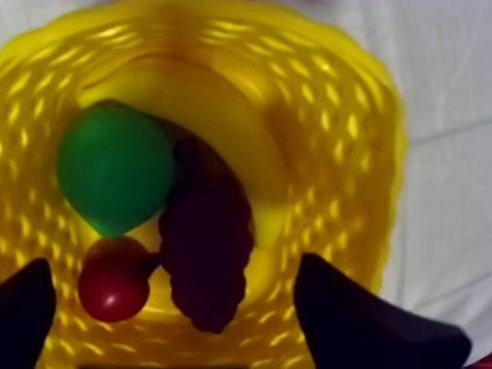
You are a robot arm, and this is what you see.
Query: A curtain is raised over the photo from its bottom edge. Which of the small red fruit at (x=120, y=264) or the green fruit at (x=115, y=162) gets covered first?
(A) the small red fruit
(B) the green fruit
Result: A
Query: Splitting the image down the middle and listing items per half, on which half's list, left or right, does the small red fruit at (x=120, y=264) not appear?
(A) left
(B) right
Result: B
